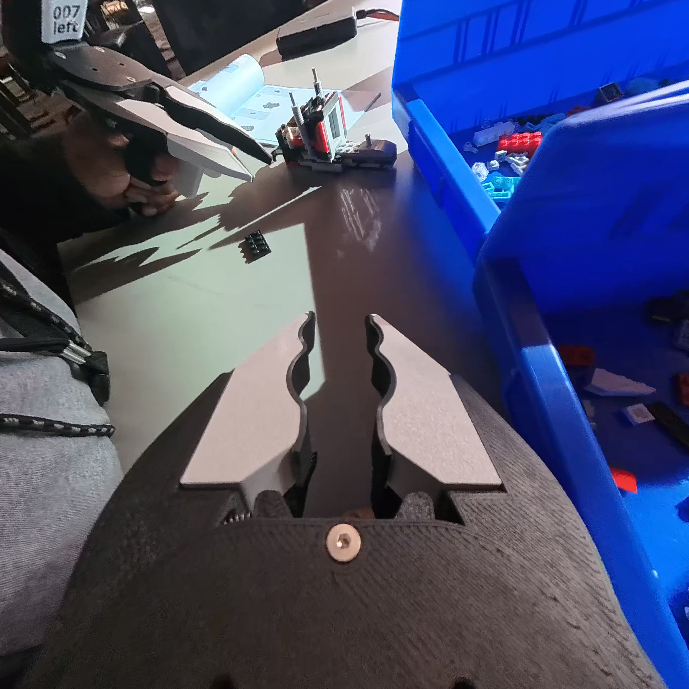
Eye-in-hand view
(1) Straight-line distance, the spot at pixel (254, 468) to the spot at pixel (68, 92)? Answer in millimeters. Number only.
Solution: 319
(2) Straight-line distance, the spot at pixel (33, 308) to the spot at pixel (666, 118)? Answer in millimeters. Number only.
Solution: 335
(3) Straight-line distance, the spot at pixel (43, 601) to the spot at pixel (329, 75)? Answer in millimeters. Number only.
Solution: 577
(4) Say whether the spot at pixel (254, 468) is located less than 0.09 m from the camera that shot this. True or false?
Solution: true
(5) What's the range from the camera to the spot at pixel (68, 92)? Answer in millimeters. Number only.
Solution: 214
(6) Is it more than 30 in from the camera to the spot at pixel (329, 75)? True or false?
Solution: false
